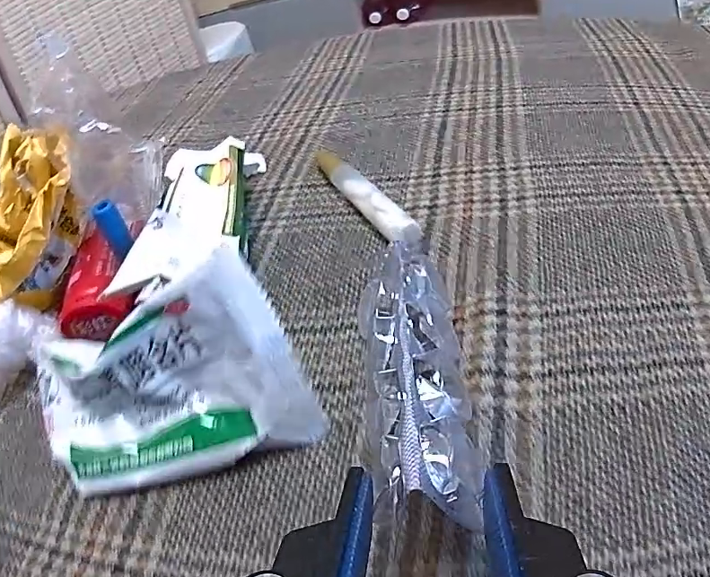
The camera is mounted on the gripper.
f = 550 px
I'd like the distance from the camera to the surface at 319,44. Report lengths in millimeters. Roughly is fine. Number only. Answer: 502
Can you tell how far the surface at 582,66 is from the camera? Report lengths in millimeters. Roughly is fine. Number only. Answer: 361
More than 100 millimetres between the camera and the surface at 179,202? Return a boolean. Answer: true
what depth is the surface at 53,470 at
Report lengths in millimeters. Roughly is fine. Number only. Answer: 195
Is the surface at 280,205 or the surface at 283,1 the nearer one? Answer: surface at 280,205
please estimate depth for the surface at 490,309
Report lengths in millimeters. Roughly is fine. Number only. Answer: 204
